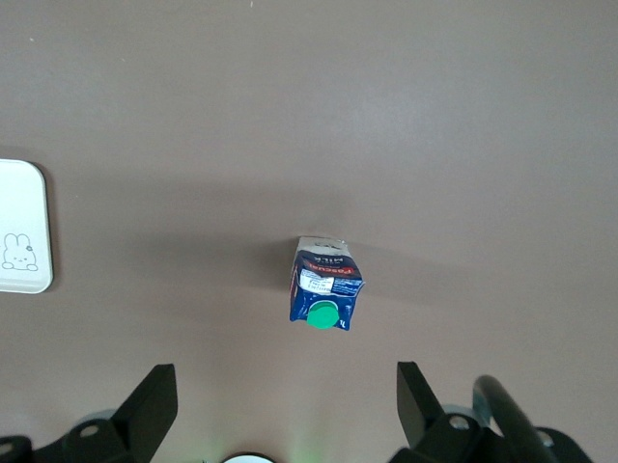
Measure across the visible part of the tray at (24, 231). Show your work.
Real size: about 21.9 cm
Edges: (26, 162), (26, 292)
Size in pixels = 292 - 162 = 130 px
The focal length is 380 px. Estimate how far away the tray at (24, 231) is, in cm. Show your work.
Distance from the camera = focal length * real size / size in pixels = 380 * 21.9 / 130 = 64.0 cm
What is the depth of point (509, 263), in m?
0.59
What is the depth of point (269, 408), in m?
0.67
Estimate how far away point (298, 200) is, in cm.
58.2
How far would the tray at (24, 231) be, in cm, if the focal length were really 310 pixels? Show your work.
Distance from the camera = focal length * real size / size in pixels = 310 * 21.9 / 130 = 52.2 cm
